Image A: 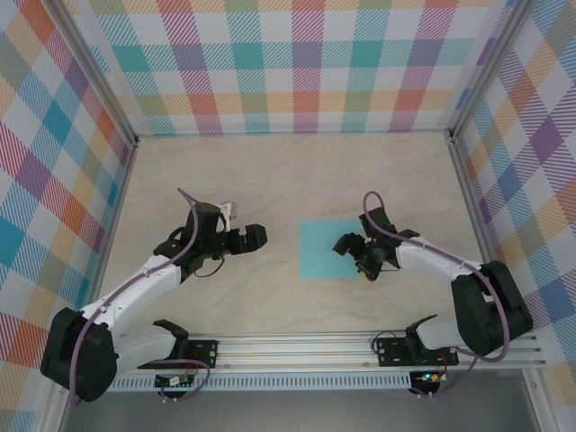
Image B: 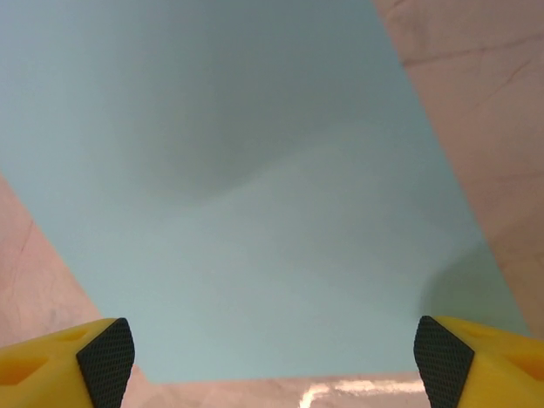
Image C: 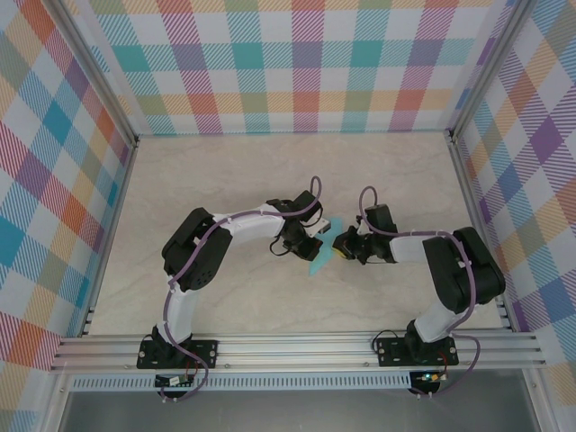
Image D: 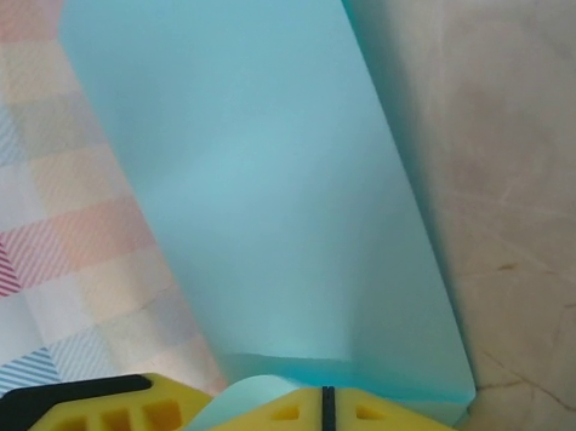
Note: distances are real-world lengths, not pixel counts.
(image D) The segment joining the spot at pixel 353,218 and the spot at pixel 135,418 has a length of 0.096 m.
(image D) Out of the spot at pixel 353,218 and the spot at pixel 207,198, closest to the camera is the spot at pixel 353,218.
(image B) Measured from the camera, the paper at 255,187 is 0.108 m away.
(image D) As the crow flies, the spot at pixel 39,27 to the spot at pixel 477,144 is 0.192 m.
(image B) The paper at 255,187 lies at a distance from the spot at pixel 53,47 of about 0.091 m.
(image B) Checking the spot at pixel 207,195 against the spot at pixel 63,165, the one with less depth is the spot at pixel 207,195.
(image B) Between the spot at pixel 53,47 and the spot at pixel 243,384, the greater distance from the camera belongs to the spot at pixel 243,384.
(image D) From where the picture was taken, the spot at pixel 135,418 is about 0.135 m away.
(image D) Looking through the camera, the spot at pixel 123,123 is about 0.125 m away.
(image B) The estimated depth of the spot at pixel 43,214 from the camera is 0.174 m.
